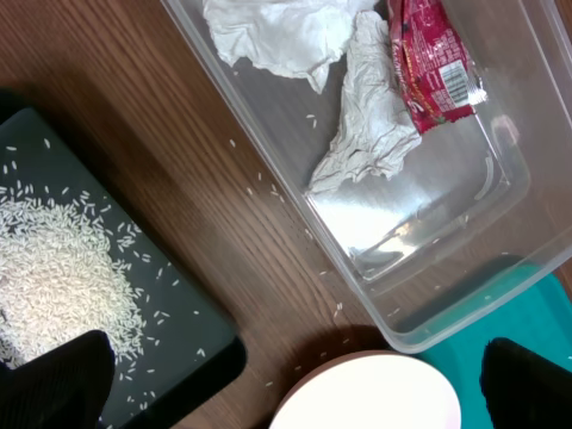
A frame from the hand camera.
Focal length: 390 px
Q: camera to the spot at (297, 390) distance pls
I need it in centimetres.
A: 32.8 centimetres from the camera.
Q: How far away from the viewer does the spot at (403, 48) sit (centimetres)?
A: The camera is 27.4 centimetres from the spot at (403, 48).
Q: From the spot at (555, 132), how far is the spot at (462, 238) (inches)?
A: roughly 4.7 inches
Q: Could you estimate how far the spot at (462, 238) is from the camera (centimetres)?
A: Estimated at 34.8 centimetres.
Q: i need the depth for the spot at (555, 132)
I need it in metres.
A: 0.262 metres.
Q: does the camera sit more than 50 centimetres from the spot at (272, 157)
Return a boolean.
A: false
